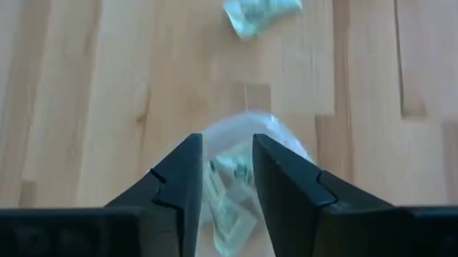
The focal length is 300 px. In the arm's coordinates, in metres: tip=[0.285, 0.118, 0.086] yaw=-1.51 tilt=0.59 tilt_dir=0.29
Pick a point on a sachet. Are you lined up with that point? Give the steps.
Sachet: at (230, 202)
Going straight down, the gripper lands at: (241, 155)
Gap right in the image ≈ -0.008 m
Gap up in the image ≈ -0.029 m
Image right, in the arm's axes = (cos(yaw), sin(yaw)) = (cos(-1.51), sin(-1.51)) = (0.061, -0.998)
Image up, in the arm's axes = (-sin(yaw), cos(yaw)) = (0.998, 0.061)
Move = gap right × image right + gap up × image up = -0.008 × (0.061, -0.998) + (-0.029) × (0.998, 0.061) = (-0.029, 0.006) m
New position = tip + move = (0.285, 0.118) + (-0.029, 0.006) = (0.256, 0.124) m
Length of the move = √((-0.029)² + 0.006²) = 0.030 m
Lined up (within 0.02 m)? 0.030 ≥ 0.02, so no
